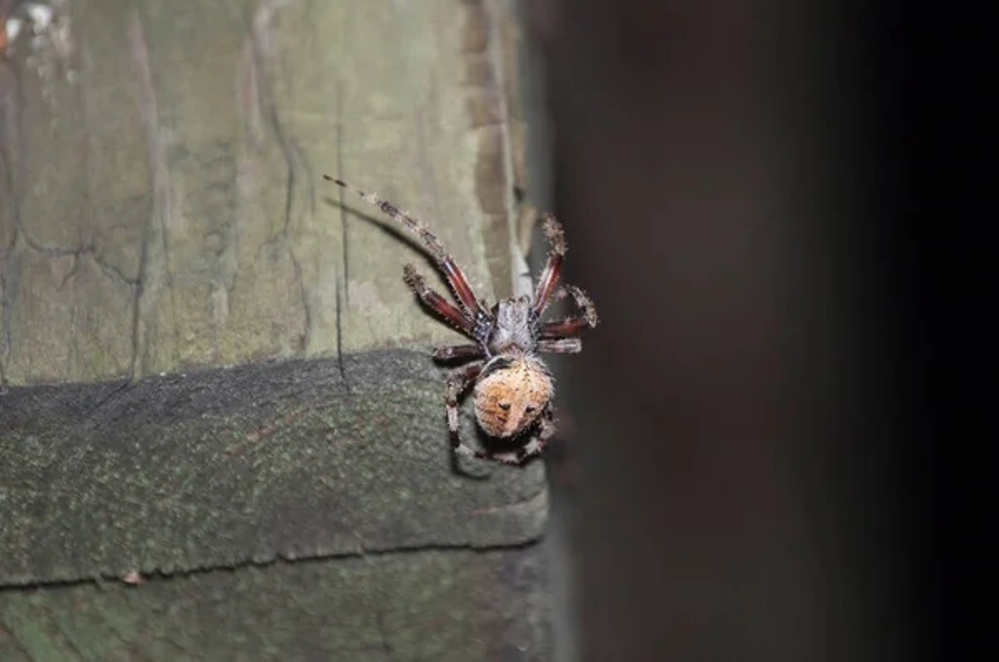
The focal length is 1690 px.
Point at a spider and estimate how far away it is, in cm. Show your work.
Location: (500, 345)
Edge pixels: (327, 175), (543, 448)
Span in the image = √((543 - 327)² + (448 - 175)²) = 348 px
Actual span ≈ 4.1 cm
Distance from the camera = focal length · actual span / span in the image = 1690 · 4.1 / 348 = 19.9 cm
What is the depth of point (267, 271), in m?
0.158
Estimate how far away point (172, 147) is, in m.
0.160
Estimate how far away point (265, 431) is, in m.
0.156
